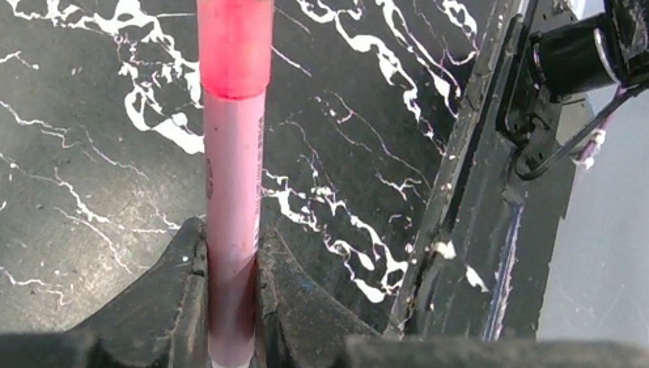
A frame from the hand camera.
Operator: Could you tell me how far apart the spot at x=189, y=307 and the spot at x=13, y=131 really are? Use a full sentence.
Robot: Between the spot at x=189, y=307 and the spot at x=13, y=131, the distance is 0.190 m.
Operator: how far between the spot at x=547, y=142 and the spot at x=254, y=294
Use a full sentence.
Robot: As the crow flies, the spot at x=547, y=142 to the spot at x=254, y=294 is 0.470 m.
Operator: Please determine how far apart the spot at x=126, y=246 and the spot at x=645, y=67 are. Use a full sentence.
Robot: The vector from the spot at x=126, y=246 to the spot at x=645, y=67 has a length of 0.415 m.
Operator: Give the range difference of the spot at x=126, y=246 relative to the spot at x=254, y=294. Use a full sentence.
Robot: With the spot at x=254, y=294 set to zero depth, the spot at x=126, y=246 sits at 0.142 m.
